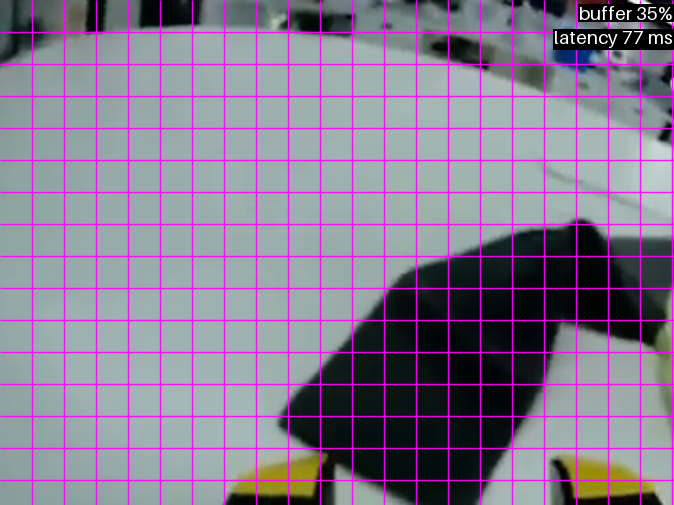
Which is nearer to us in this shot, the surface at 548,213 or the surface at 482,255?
The surface at 482,255
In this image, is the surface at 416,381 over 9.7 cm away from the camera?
Yep
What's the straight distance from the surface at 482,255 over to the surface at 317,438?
About 14.3 cm
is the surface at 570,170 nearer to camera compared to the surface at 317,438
Nope
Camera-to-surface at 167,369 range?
About 16.8 cm
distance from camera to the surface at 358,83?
About 63.9 cm
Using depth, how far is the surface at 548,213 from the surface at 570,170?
About 16.5 cm
